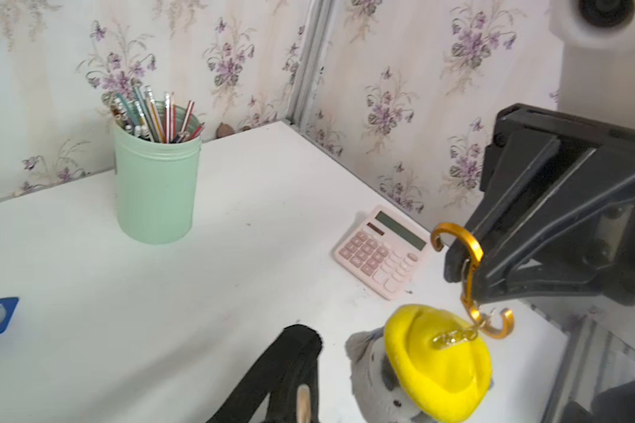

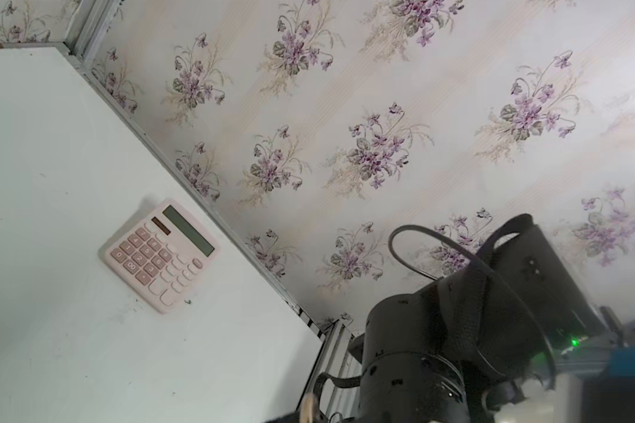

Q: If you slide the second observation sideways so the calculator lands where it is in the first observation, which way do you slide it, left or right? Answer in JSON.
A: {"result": "right"}
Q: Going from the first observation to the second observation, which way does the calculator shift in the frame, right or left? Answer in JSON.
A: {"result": "left"}
